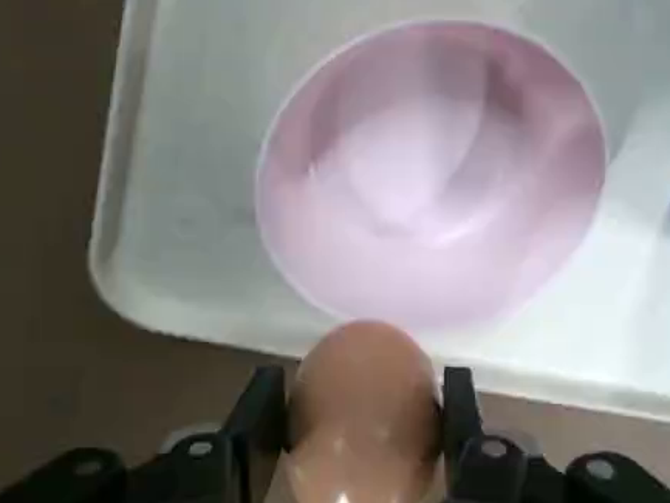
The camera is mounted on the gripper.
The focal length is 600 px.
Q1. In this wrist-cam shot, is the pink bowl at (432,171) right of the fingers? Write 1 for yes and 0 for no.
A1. 1

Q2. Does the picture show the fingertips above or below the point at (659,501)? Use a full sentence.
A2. The fingertips appear above the point at (659,501) in the picture.

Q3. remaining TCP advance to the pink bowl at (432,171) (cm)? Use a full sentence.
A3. Ignoring sideways offset, the pink bowl at (432,171) is ahead of the fingertips along the tool axis by 9.5 cm.

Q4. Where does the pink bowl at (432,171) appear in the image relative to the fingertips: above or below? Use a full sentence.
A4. In the image, the pink bowl at (432,171) is above the fingertips.

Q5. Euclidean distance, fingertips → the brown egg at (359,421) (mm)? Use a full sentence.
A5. From the fingertips, the distance to the brown egg at (359,421) comes to 19 mm.

